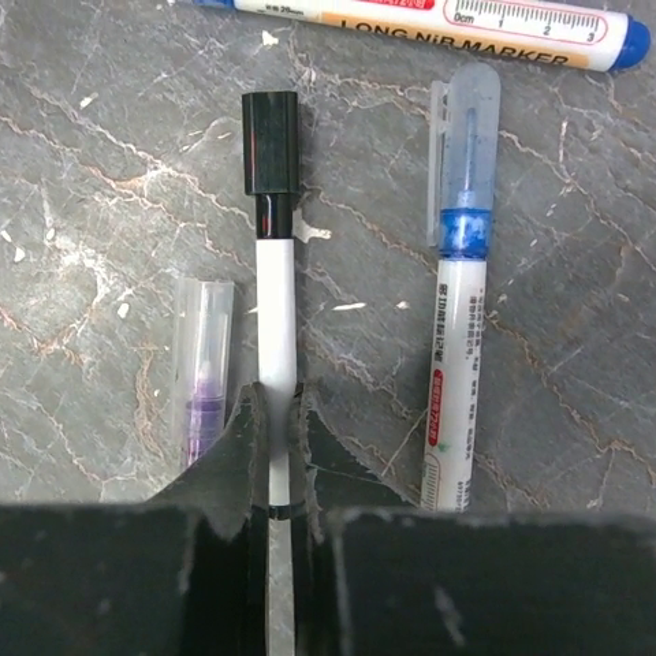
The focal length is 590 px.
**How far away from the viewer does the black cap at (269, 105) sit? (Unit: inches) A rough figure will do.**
Depth: 5 inches.

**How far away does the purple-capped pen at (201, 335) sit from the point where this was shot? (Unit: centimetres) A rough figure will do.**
Its depth is about 15 centimetres.

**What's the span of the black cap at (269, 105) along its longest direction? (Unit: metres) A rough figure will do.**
Best guess, 0.02 metres.

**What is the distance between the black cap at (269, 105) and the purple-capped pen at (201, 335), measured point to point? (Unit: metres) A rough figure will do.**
About 0.06 metres, straight-line.

